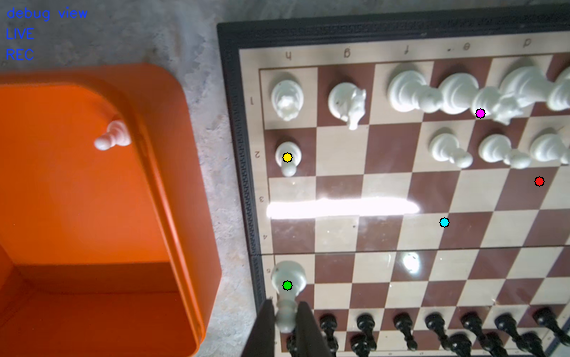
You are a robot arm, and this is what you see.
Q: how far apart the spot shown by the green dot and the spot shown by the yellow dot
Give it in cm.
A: 6.6cm
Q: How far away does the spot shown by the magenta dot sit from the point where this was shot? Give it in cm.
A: 11.2cm
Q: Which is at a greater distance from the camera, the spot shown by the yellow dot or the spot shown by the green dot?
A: the spot shown by the yellow dot
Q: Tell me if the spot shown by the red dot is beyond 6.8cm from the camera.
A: yes
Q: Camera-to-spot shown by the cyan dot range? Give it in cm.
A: 17.3cm
